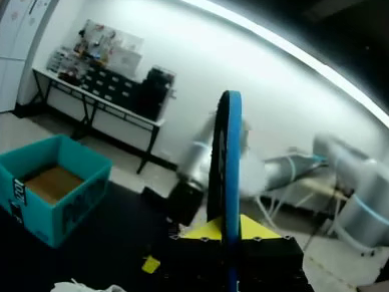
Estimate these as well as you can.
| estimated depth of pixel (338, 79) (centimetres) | 262 |
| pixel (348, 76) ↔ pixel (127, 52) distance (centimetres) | 326 |
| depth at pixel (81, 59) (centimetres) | 288 |
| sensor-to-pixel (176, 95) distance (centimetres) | 307 |
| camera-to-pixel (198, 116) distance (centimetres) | 314 |
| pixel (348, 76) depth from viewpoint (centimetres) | 247 |
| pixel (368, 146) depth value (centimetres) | 329 |
